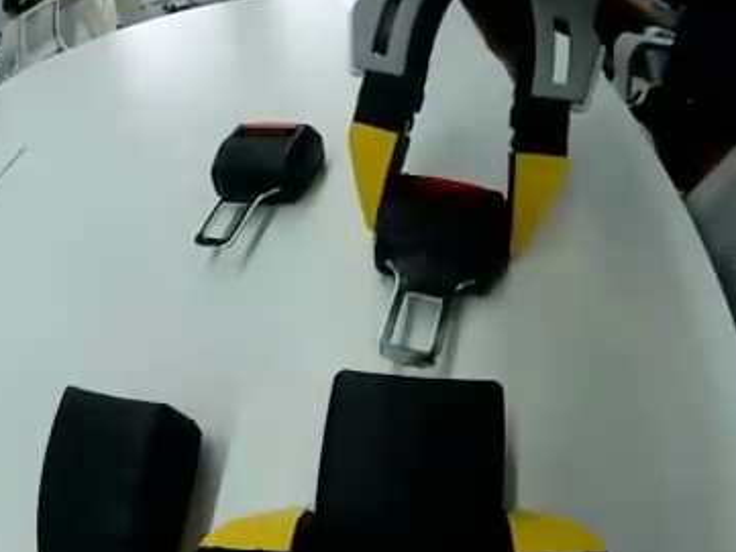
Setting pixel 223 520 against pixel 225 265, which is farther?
pixel 225 265

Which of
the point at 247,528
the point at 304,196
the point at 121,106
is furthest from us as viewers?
the point at 121,106

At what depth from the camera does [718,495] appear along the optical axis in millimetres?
109

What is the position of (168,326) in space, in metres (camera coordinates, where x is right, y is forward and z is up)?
(-0.087, 0.173, -0.021)

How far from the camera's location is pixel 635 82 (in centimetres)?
88.3

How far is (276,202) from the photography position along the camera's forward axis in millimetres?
219

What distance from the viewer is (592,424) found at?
0.14 metres

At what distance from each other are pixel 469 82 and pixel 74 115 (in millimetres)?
380

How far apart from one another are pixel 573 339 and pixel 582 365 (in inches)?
0.47

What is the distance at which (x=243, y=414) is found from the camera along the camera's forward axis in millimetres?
147

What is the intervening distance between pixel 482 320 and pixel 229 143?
0.523 feet

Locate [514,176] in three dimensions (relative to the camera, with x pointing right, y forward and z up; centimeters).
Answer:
(6.0, 16.9, 4.2)

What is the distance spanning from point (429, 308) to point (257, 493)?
0.10 metres

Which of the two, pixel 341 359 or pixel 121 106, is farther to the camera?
pixel 121 106

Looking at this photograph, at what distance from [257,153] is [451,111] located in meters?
0.14

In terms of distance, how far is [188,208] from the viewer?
0.22 m

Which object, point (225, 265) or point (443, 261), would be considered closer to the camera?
point (443, 261)

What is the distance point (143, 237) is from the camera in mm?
211

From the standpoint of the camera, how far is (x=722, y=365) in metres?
0.14

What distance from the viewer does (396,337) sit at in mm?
164

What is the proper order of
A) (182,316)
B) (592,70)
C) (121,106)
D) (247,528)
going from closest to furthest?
(247,528)
(592,70)
(182,316)
(121,106)

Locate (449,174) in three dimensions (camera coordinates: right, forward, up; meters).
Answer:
(0.043, 0.226, 0.055)

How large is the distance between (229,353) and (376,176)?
0.10m
